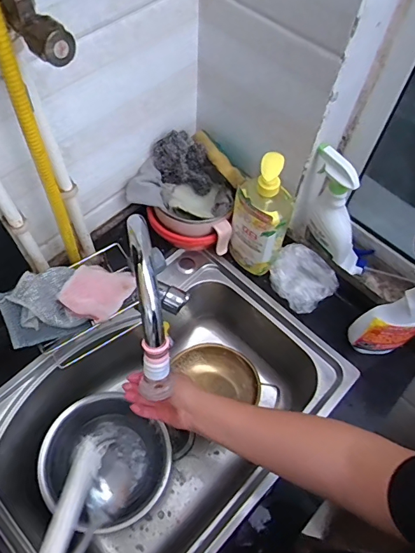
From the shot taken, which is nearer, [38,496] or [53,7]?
[53,7]

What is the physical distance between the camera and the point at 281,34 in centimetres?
57.5

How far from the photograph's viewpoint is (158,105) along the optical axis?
728mm

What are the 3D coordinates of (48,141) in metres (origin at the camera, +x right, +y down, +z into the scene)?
(-0.208, -0.177, 0.559)

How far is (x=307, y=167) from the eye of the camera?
709 mm

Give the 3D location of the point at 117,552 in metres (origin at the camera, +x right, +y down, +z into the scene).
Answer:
(-0.158, 0.485, 0.749)

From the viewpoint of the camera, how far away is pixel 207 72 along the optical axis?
72.5 cm

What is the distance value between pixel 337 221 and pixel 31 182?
0.504 metres

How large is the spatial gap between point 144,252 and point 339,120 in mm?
443

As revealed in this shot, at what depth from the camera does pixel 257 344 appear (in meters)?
0.915

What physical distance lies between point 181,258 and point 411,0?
54.4cm

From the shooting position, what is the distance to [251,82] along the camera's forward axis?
0.674m

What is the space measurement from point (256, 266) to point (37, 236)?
397 millimetres

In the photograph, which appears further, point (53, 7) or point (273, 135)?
point (273, 135)

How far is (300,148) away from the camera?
0.691 meters

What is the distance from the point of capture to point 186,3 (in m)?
0.630

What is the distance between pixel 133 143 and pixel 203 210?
17.6cm

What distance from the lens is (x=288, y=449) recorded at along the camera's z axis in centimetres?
46.3

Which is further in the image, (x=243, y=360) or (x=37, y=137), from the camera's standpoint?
(x=243, y=360)

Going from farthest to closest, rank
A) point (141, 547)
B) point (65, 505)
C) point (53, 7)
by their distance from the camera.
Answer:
point (141, 547) > point (53, 7) > point (65, 505)

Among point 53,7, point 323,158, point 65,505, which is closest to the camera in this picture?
point 65,505

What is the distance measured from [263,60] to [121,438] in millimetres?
737

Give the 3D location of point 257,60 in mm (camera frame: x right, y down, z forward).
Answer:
(74, -322, 635)
